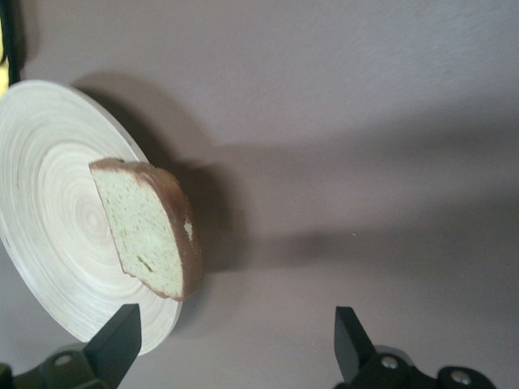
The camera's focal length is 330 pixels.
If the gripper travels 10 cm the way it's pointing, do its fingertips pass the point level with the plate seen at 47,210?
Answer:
No
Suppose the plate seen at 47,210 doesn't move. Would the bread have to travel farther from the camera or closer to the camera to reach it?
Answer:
Farther
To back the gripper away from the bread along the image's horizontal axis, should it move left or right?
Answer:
Right
